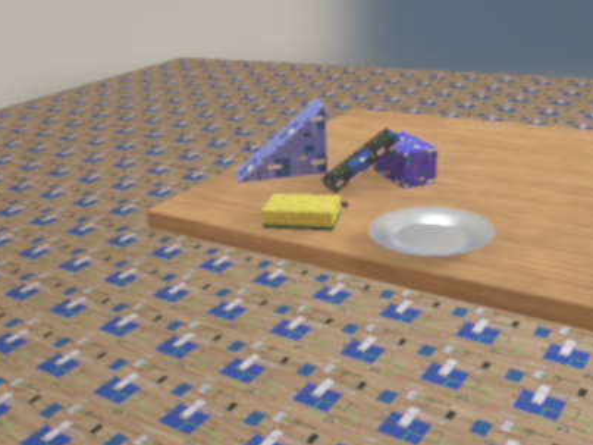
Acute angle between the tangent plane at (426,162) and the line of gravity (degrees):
0
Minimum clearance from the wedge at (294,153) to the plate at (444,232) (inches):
9.3
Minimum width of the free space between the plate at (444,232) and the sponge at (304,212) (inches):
2.1
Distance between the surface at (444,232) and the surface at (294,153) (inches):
13.3
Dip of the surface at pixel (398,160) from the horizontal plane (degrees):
90
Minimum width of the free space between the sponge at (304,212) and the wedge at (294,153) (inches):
5.7
